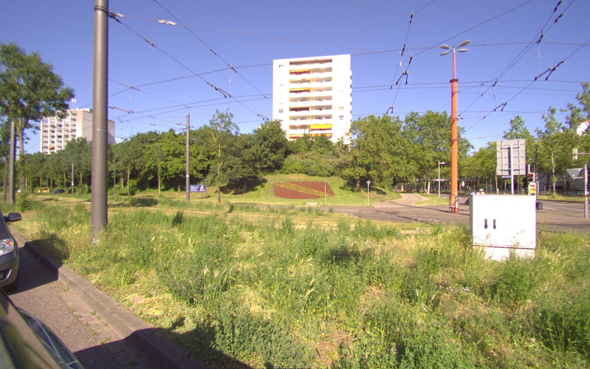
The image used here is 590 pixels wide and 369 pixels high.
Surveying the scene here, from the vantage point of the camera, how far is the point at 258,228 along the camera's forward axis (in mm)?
10719

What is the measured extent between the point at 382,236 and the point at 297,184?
41.7 m

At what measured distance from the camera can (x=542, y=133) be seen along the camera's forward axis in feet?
149

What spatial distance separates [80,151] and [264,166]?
30377 millimetres

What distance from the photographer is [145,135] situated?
6358 cm

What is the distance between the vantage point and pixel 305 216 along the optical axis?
57.4 ft

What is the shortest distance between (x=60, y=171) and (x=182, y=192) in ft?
105

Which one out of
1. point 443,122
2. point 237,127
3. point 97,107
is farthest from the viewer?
point 443,122

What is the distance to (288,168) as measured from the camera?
178 ft

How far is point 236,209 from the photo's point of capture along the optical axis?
1991cm

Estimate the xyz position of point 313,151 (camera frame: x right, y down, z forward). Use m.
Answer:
(4.67, -6.12, 61.01)

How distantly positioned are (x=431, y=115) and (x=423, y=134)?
570cm

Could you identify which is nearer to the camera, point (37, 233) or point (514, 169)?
point (37, 233)

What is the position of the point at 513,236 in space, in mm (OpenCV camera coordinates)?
(4652, 1069, 6379)

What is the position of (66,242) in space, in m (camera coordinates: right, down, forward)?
(-5.10, 1.31, 6.99)

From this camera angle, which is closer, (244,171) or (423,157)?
(244,171)

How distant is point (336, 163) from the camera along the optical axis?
177ft

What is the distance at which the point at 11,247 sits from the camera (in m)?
4.39

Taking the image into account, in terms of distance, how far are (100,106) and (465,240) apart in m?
8.82

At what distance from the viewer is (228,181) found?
5315cm

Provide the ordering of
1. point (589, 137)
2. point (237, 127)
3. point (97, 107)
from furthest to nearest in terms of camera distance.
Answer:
point (589, 137)
point (237, 127)
point (97, 107)

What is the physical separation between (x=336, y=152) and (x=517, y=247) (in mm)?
54144

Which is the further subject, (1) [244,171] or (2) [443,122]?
(2) [443,122]
